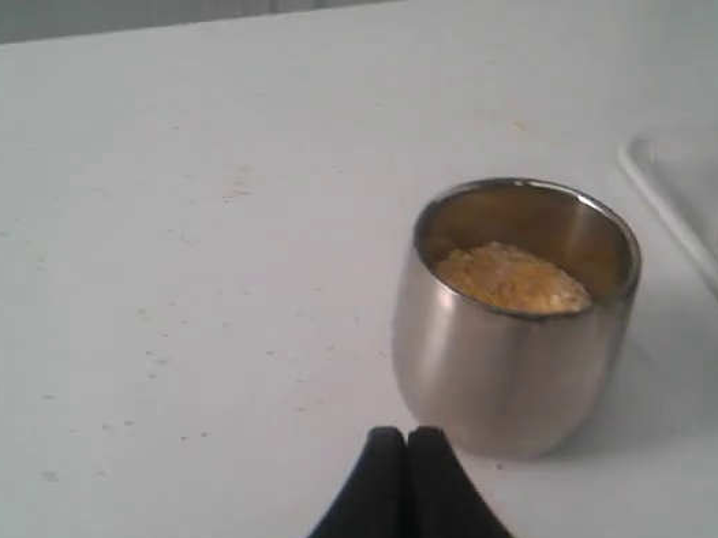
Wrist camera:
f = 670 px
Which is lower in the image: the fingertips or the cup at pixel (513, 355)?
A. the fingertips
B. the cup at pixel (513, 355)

A.

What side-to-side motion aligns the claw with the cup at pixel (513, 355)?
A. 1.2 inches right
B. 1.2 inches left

A.

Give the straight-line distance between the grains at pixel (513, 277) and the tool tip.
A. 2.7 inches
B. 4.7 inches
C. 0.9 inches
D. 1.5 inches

B.

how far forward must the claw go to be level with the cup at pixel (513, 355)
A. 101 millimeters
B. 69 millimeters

B.

